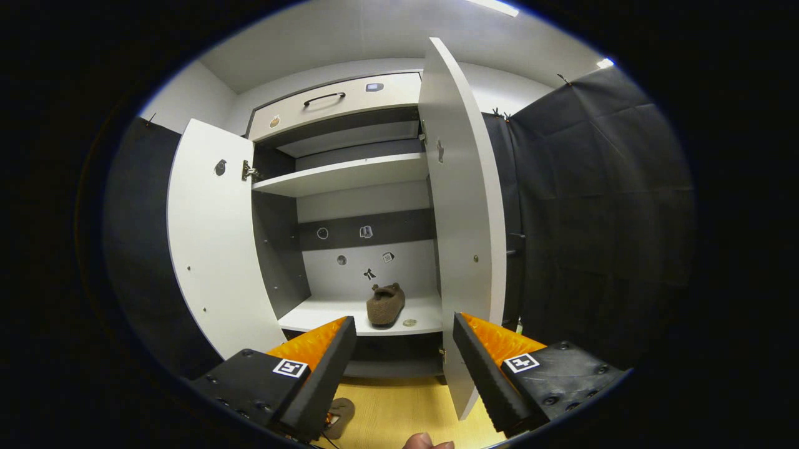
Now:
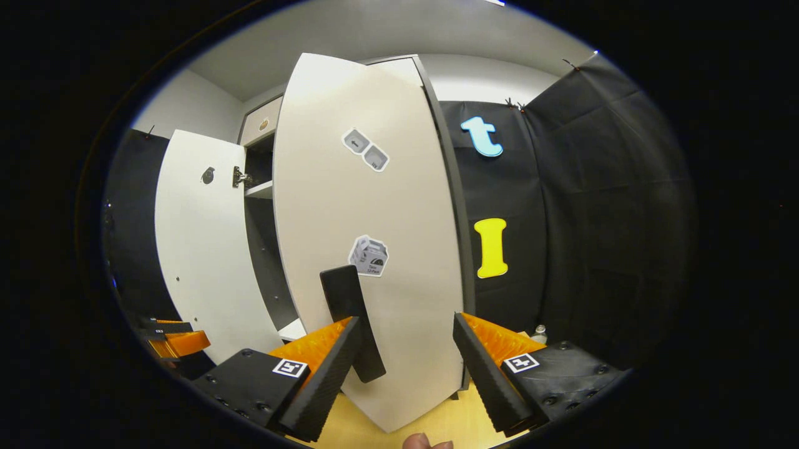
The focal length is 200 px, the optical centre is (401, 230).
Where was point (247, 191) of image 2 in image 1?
[254, 184]
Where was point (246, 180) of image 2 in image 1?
[253, 174]
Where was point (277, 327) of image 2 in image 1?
[277, 316]
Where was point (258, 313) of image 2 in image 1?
[261, 303]
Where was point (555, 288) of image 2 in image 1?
[530, 285]
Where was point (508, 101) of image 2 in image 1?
[495, 111]
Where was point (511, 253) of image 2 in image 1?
hidden
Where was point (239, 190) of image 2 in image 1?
[247, 183]
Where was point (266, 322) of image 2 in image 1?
[268, 312]
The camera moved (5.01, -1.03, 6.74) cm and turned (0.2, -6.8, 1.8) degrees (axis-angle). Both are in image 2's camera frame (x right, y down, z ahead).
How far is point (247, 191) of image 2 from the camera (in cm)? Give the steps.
In image 1: (254, 184)
Lens distortion: too large to triangulate
Depth by eye ≈ 38.6 cm
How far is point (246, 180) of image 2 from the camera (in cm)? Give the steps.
In image 1: (253, 174)
Lens distortion: too large to triangulate
Depth by eye ≈ 38.4 cm
